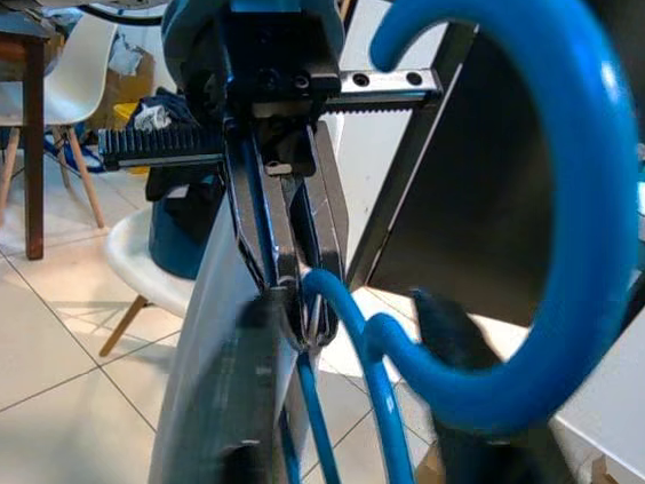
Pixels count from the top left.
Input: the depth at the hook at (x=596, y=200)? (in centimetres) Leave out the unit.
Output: 6.7
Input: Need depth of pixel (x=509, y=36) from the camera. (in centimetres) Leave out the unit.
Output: 7.2
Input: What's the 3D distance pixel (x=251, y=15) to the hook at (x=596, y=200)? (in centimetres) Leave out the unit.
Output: 11.3
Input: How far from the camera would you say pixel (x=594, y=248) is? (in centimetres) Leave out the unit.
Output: 6.7
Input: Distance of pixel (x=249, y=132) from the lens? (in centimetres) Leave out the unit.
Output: 13.7
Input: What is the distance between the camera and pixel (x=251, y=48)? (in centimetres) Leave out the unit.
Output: 13.3
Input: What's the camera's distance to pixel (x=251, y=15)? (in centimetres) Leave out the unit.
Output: 13.8
